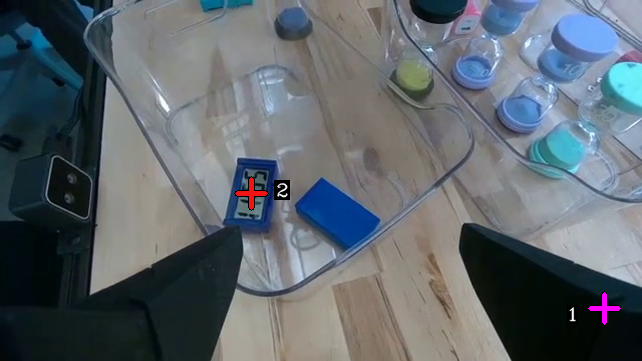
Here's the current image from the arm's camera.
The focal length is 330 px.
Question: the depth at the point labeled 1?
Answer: roughly 0.058m

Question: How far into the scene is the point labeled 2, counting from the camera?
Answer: roughly 0.269m

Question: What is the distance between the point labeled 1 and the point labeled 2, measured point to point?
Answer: roughly 0.240m

